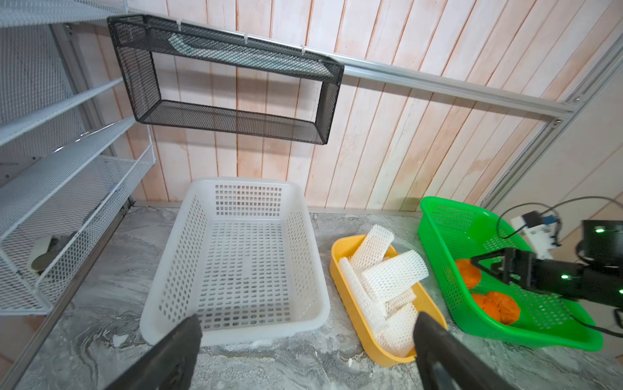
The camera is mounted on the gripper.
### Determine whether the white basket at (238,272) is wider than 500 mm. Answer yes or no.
No.

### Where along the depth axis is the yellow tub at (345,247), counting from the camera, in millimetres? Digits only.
516

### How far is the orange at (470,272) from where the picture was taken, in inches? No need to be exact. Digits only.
20

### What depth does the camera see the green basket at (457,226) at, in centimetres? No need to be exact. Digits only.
68

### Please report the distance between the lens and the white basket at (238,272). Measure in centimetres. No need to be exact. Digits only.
47

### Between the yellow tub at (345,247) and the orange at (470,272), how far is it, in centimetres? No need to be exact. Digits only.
29

